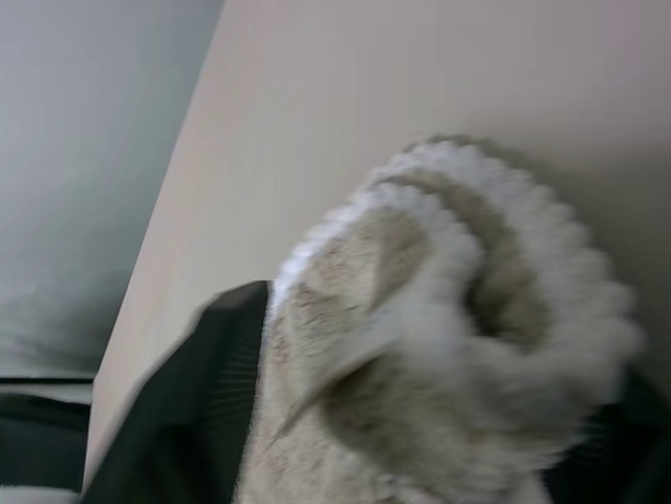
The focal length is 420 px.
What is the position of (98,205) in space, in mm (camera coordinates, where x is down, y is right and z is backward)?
(-90, -451, -797)

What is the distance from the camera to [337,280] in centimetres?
12.2

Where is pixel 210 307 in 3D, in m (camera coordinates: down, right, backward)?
(0.011, -0.024, -0.082)

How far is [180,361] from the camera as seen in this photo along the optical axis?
0.225 ft

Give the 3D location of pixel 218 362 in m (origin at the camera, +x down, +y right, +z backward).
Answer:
(0.018, -0.018, -0.068)

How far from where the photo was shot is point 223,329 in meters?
0.074

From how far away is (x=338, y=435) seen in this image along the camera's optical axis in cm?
8.9

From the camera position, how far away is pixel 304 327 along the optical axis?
0.124 metres

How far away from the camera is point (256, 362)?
0.270 ft

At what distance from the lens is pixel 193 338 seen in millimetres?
73

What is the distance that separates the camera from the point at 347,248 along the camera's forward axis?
119mm

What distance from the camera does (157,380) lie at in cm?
6.6
